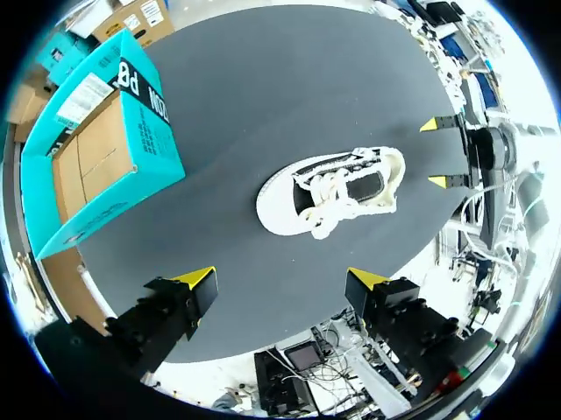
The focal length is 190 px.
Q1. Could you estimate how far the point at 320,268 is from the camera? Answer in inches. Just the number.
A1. 12.4

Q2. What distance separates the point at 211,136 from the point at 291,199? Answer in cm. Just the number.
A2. 15.7

